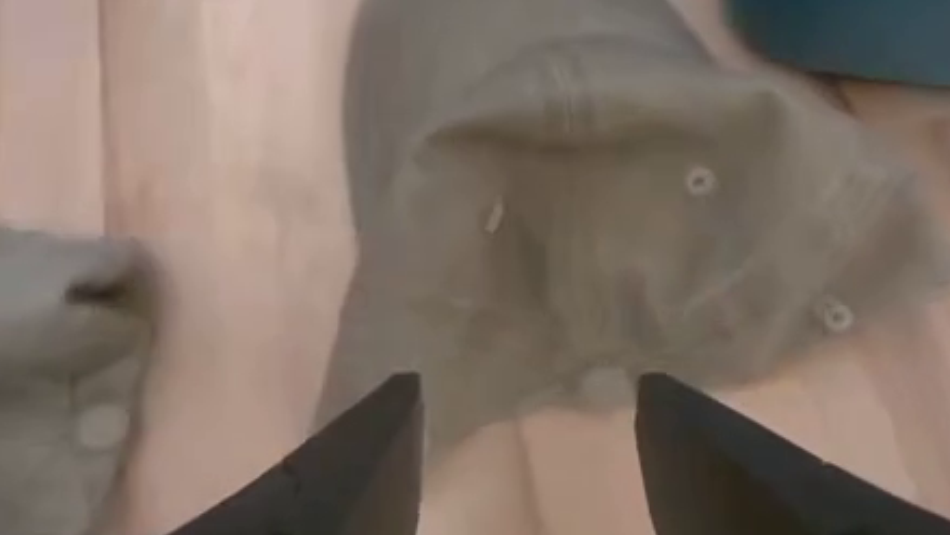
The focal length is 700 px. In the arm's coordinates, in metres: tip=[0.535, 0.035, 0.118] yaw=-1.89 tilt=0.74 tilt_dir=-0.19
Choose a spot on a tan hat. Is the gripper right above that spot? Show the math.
Tan hat: pixel (632, 215)
Where the gripper would land: (550, 482)
Gap right in the picture ≈ 0.027 m
Gap up in the picture ≈ 0.068 m
Picture right, in the arm's axes = (cos(yaw), sin(yaw)) = (cos(-1.89), sin(-1.89)) = (-0.314, -0.949)
Picture up, in the arm's axes = (-sin(yaw), cos(yaw)) = (0.949, -0.314)
Move = gap right * picture right + gap up * picture up = 0.027 * (-0.314, -0.949) + 0.068 * (0.949, -0.314) = (0.056, -0.047) m
Target = tip + move = (0.535, 0.035) + (0.056, -0.047) = (0.591, -0.012) m
Distance to move = sqrt(0.056^2 + (-0.047)^2) = 0.073 m
Lined up (within 0.02 m)? 0.073 >= 0.02, so no
